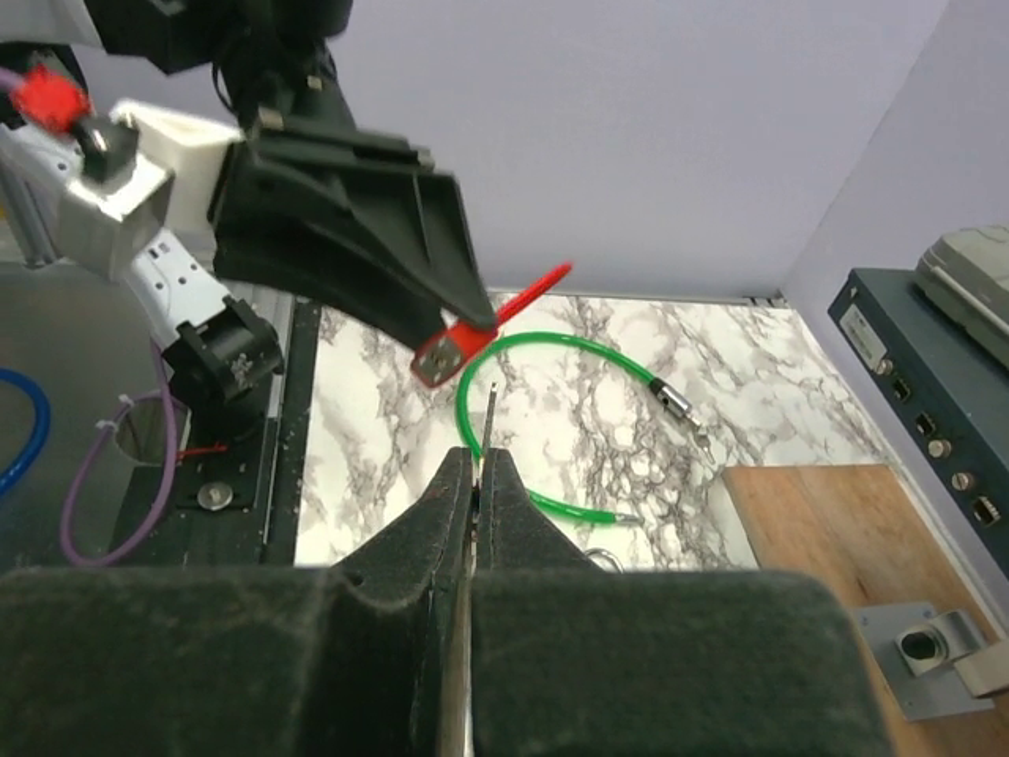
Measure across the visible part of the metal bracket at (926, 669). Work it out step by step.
Real size ~ 10.6 cm
Edges: (916, 603), (933, 716)
Apparent size = sqrt((933 - 916)**2 + (716 - 603)**2) = 114 px
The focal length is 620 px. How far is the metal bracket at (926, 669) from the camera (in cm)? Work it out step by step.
Distance from the camera = focal length * real size / apparent size = 620 * 10.6 / 114 = 57.6 cm
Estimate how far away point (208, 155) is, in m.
0.255
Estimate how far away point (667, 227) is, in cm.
88.7
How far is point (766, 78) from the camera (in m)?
0.743
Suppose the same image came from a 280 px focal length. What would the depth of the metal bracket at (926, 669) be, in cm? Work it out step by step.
Distance from the camera = focal length * real size / apparent size = 280 * 10.6 / 114 = 26.0 cm
